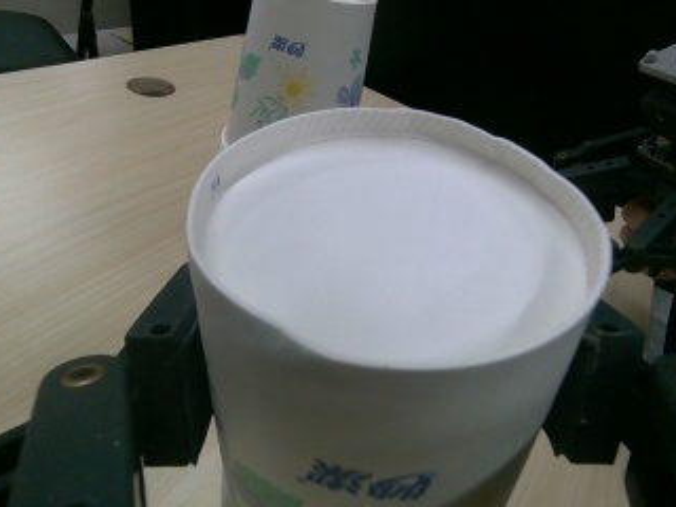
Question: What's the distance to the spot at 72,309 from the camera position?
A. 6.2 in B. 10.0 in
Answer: B. 10.0 in

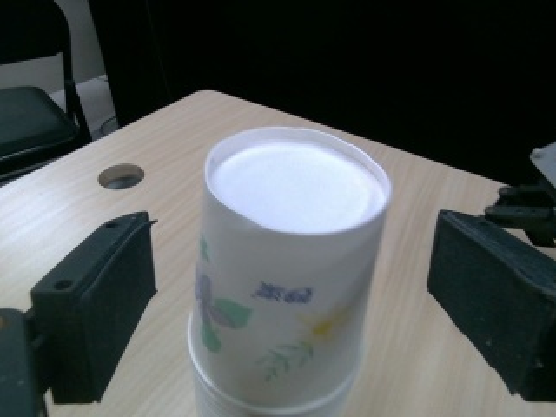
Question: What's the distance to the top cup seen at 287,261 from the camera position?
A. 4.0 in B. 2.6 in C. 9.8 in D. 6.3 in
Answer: A. 4.0 in

